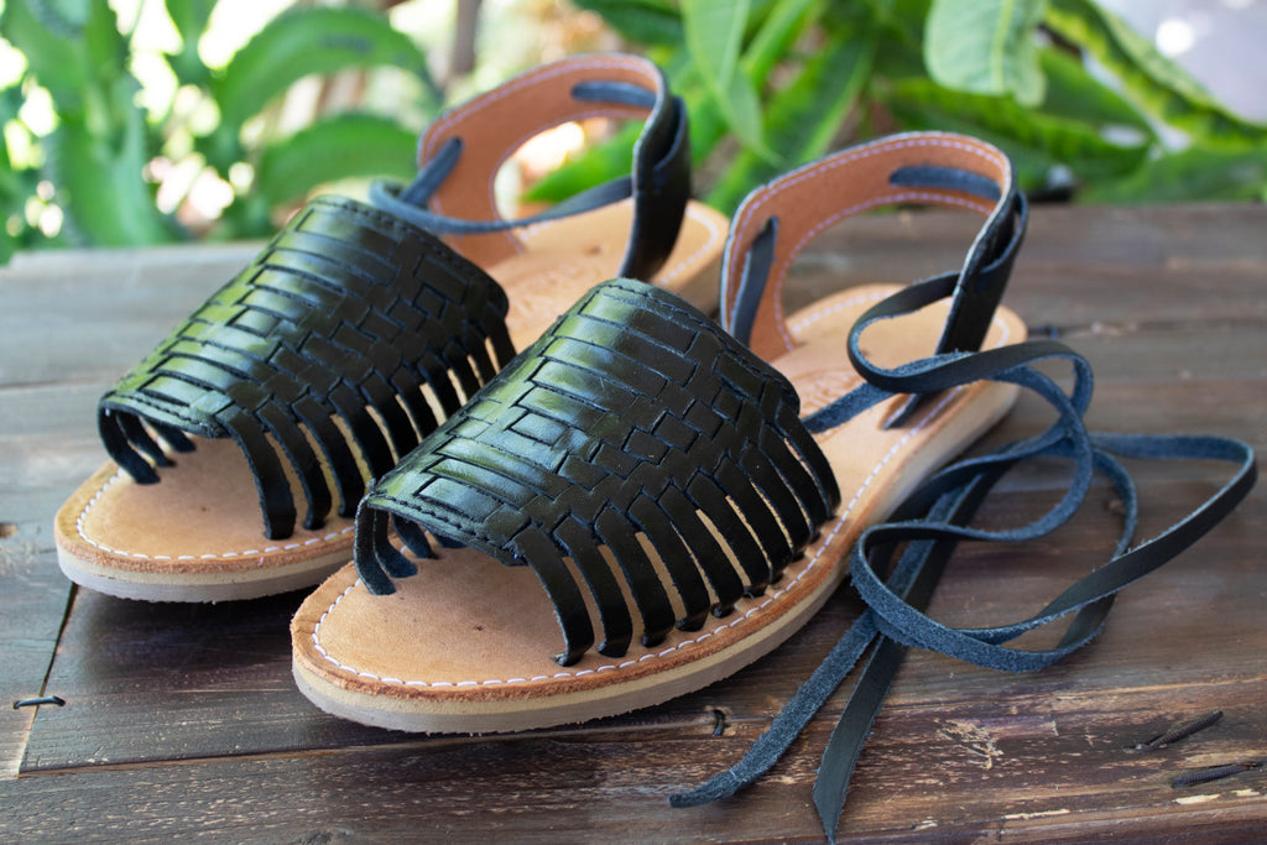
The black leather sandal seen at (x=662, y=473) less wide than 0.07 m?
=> no
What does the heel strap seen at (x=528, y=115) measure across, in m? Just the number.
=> 0.076
